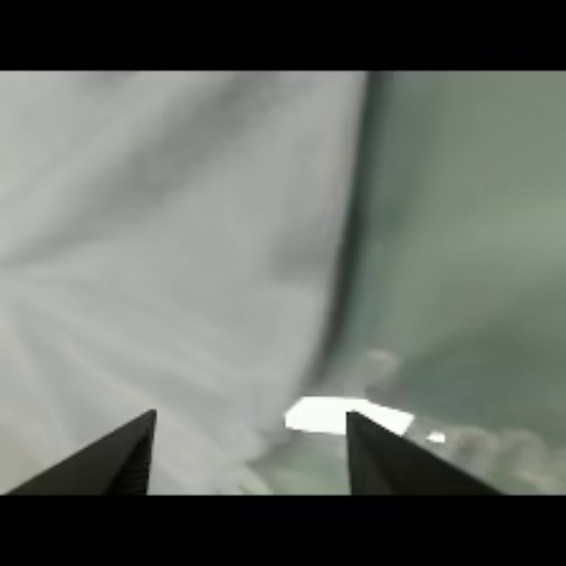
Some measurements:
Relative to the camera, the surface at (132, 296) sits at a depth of 227mm.
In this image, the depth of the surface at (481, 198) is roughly 126mm.
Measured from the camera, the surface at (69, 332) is 273mm away.
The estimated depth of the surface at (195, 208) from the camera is 183mm.
